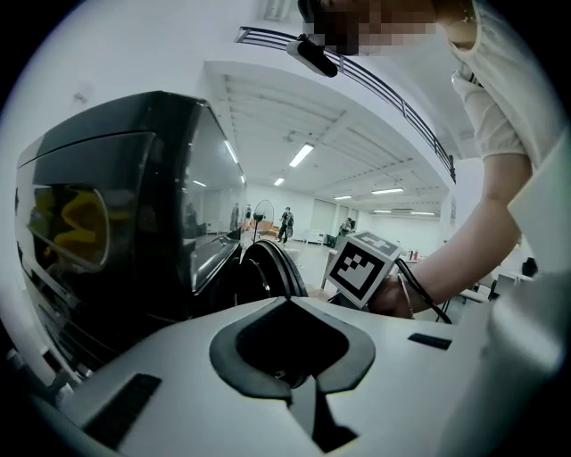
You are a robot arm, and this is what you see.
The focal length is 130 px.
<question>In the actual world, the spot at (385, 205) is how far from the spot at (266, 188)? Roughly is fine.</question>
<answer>~533 cm.</answer>
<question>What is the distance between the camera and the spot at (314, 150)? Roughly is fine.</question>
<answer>~317 cm.</answer>
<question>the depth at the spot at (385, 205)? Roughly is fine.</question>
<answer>~510 cm.</answer>
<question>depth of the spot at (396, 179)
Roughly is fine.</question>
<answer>~336 cm.</answer>
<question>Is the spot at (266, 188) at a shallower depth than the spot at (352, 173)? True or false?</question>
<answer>False.</answer>
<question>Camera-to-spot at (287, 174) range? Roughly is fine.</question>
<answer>~504 cm.</answer>
